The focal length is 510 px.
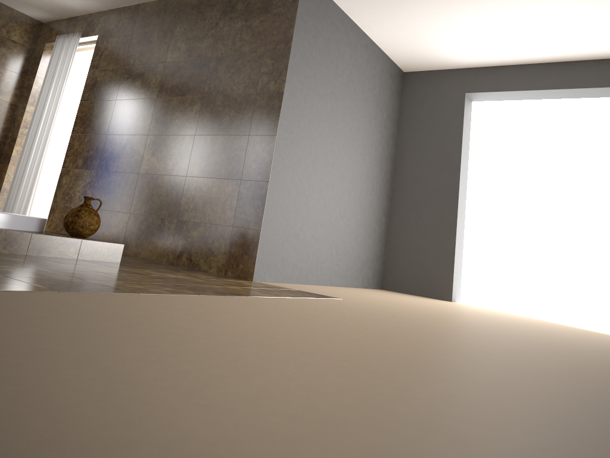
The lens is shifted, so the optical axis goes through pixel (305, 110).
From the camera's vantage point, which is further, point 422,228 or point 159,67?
point 422,228

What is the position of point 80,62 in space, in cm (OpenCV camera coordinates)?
(-278, -60, 638)

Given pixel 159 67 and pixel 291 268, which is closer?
pixel 291 268

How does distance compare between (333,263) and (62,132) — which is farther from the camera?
(62,132)

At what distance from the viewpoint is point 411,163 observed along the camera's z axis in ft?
19.0

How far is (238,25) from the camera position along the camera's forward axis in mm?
4531

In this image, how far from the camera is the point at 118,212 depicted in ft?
15.1

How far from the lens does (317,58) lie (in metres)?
4.48

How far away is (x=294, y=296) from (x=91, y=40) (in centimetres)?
422

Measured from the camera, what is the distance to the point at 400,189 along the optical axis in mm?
5762

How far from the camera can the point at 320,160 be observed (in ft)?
14.7

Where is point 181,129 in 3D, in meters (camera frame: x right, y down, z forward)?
(-1.08, 0.17, 4.50)

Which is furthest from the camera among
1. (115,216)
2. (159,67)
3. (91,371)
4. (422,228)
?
(422,228)

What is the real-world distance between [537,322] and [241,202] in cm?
244

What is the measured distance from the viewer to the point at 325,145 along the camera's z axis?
15.0ft

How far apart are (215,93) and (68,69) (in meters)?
2.26

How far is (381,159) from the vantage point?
557 cm

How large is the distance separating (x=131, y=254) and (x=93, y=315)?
3225mm

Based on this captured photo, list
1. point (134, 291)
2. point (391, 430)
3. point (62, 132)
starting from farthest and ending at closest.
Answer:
point (62, 132) > point (134, 291) > point (391, 430)

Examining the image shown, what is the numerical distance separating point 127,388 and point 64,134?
597 cm

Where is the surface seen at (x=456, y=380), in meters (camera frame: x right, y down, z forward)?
(0.35, 0.63, 1.21)

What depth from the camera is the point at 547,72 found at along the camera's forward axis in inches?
209

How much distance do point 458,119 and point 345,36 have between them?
1693 millimetres
